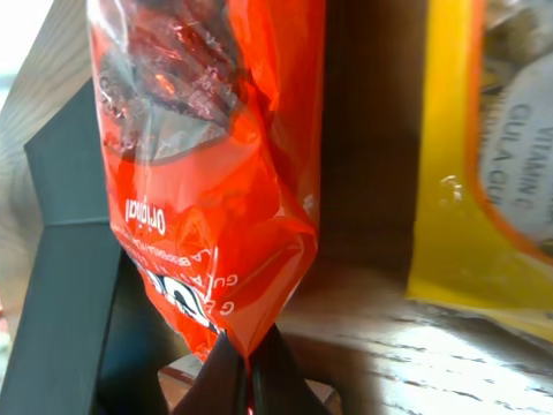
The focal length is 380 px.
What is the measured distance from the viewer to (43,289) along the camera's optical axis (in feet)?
0.950

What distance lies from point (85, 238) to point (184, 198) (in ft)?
0.622

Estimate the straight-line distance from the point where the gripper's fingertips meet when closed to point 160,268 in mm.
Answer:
29

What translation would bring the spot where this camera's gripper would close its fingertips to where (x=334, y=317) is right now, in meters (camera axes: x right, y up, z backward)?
(0.025, 0.003, -0.013)

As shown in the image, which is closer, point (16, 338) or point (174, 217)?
point (174, 217)

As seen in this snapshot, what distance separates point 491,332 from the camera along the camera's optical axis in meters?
0.079

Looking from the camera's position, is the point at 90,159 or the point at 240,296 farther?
the point at 90,159

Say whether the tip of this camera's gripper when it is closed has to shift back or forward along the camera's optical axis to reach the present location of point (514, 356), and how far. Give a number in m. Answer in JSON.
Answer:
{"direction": "back", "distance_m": 0.018}

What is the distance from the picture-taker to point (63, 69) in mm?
214

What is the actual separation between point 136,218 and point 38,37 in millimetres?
223

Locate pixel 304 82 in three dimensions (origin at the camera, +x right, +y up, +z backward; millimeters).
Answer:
(6, 26, -78)

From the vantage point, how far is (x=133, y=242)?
0.339 feet

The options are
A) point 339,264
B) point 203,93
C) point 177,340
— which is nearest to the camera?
point 203,93

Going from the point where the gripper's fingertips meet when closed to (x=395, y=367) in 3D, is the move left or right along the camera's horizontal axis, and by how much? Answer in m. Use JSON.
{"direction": "right", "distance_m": 0.038}

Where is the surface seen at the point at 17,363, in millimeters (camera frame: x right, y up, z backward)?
(-212, -128, -288)

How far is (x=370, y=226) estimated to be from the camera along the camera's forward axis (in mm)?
94

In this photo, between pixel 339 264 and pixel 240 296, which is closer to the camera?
pixel 240 296

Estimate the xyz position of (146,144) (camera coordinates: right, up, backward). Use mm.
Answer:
(-33, 16, -91)

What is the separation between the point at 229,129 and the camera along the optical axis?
7.8 centimetres

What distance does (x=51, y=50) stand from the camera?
22.4cm

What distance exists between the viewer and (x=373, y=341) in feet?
0.328

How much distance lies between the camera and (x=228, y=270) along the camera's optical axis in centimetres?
7.8

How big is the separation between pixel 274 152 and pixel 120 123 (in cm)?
4.9

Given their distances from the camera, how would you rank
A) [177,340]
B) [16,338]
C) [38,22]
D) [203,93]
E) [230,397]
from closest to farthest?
[230,397]
[203,93]
[177,340]
[38,22]
[16,338]

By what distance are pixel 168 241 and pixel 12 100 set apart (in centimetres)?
34.7
